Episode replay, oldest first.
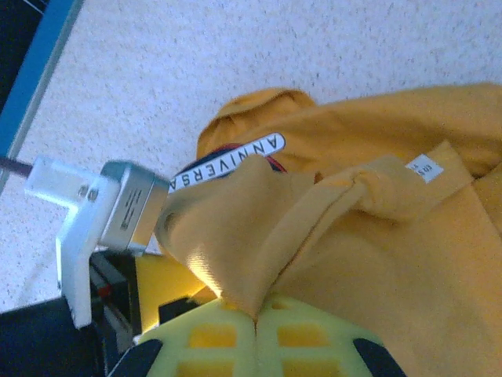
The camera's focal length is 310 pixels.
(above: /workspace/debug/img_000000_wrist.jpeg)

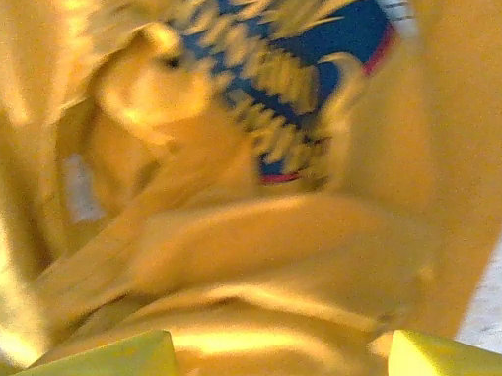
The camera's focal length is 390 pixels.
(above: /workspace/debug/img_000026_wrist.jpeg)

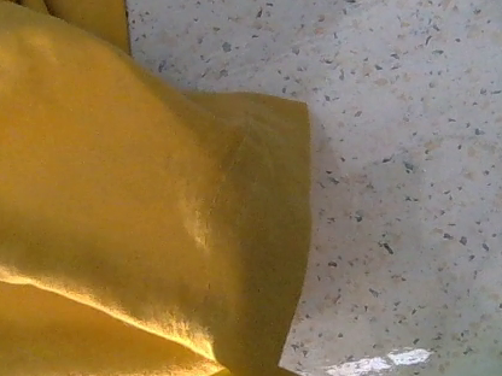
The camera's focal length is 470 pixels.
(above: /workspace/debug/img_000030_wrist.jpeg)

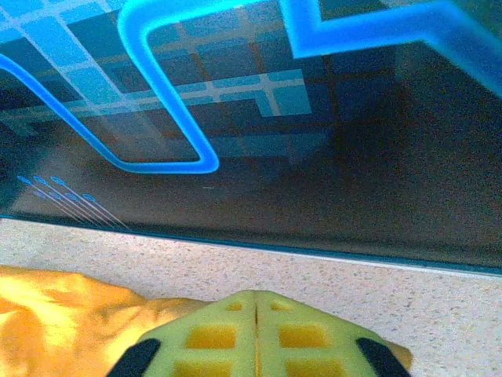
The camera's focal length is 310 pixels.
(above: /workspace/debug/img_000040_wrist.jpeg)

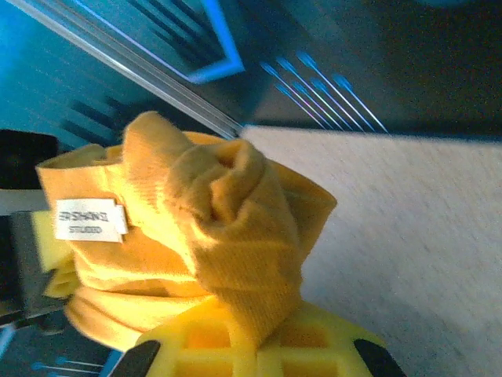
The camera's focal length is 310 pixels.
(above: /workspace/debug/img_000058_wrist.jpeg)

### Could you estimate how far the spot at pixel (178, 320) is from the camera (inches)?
2.8

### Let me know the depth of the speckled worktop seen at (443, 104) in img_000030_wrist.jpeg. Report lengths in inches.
6.7

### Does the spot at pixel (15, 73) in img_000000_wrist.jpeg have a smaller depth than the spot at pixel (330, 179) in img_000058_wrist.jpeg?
no

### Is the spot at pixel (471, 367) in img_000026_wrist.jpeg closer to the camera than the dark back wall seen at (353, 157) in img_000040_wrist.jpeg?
yes

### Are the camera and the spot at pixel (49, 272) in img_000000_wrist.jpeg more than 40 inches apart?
no

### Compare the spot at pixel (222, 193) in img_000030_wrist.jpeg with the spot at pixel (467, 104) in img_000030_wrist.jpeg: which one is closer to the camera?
spot at pixel (222, 193) in img_000030_wrist.jpeg

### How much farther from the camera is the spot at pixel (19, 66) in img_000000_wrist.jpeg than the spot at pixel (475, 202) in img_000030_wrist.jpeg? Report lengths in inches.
14.9

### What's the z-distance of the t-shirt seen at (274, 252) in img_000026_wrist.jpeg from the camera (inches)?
6.7

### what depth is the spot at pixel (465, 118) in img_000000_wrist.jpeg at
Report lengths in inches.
8.1

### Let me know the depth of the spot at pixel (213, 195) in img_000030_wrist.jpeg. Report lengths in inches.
5.1

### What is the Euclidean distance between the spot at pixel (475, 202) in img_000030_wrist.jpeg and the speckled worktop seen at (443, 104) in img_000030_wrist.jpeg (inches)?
1.5

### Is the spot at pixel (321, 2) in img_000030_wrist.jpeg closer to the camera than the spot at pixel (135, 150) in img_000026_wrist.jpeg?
yes

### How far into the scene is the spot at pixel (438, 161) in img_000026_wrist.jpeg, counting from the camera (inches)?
8.7

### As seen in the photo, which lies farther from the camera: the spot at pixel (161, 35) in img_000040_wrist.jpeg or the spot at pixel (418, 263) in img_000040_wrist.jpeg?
spot at pixel (418, 263) in img_000040_wrist.jpeg

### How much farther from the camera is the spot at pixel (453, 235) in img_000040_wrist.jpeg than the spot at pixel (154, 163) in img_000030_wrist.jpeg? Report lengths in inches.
5.0

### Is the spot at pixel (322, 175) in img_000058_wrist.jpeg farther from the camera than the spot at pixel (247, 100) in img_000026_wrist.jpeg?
yes

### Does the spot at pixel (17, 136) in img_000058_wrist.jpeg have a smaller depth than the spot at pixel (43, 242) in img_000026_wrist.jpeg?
yes

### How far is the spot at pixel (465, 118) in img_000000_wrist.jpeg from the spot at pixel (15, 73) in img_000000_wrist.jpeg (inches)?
26.8

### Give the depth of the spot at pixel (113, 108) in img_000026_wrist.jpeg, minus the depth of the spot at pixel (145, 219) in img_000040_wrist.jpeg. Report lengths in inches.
-7.7

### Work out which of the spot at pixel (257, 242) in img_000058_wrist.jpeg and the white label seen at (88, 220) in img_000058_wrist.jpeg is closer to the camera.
spot at pixel (257, 242) in img_000058_wrist.jpeg

